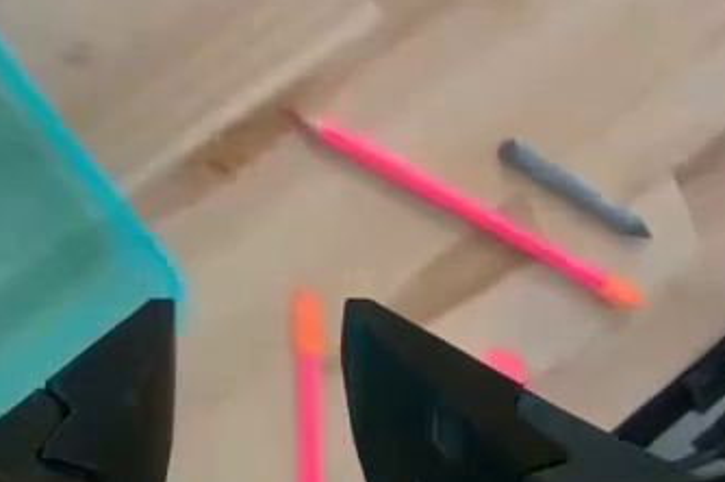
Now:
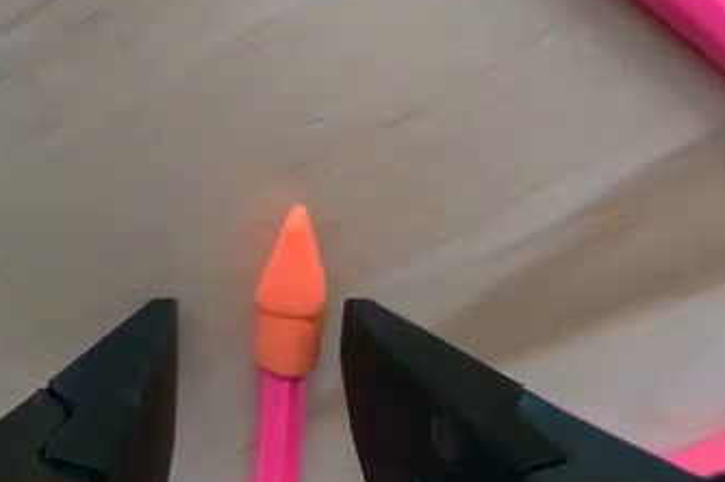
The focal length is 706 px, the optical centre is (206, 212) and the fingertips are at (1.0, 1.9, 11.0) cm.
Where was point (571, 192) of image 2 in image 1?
[412, 268]
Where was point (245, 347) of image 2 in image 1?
[288, 346]
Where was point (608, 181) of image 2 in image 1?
[426, 262]
